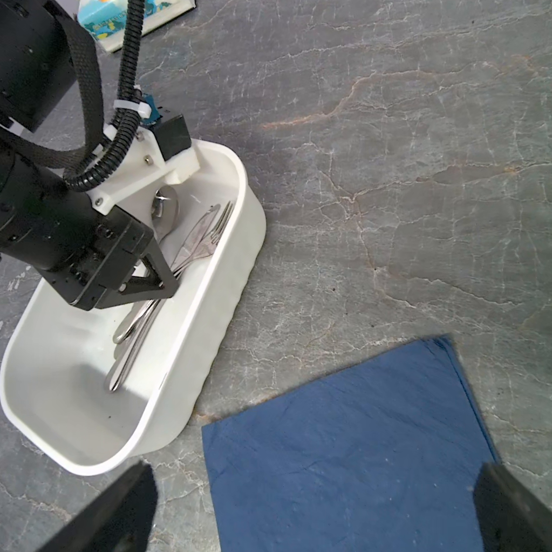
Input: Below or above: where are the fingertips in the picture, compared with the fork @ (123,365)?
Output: Below
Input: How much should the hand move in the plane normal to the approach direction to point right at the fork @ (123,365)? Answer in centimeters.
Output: Left 17.4 cm and down 13.3 cm
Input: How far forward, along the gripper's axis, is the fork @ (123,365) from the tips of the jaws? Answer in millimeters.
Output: 208 mm
